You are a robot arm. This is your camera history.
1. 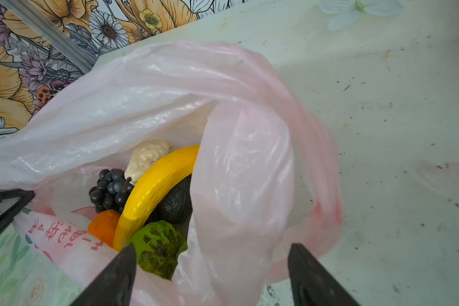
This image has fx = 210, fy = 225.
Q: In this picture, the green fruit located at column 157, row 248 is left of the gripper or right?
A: left
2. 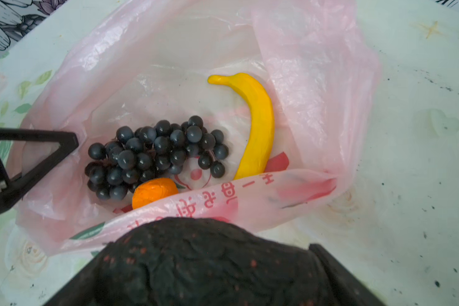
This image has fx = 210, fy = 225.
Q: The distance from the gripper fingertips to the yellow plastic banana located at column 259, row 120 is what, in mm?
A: 177 millimeters
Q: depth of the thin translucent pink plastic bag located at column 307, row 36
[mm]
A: 203 millimeters
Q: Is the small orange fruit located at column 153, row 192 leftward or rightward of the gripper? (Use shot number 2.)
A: left
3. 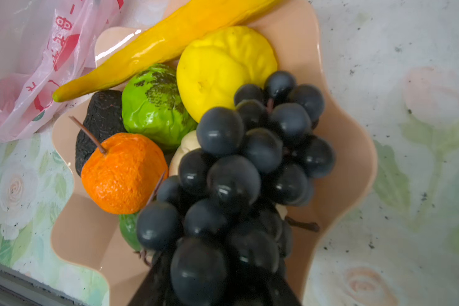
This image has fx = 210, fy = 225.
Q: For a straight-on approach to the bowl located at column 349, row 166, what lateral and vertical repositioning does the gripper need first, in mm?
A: right 73 millimeters; up 26 millimeters
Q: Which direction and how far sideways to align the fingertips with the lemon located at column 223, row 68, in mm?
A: right 8 millimeters
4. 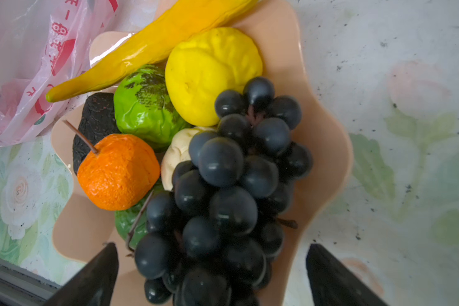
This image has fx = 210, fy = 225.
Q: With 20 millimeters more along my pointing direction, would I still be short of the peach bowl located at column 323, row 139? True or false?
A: true
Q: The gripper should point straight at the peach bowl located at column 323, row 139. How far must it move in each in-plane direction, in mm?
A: right 64 millimeters; up 33 millimeters
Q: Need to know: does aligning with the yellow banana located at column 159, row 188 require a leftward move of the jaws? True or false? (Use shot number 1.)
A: true
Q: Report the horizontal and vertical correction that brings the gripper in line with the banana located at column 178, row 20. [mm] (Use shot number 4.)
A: left 23 millimeters; up 90 millimeters
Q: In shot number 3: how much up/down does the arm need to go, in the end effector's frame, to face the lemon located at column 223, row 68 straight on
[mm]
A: up 65 millimeters
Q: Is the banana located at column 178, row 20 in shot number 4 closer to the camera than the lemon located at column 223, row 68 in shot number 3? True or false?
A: false
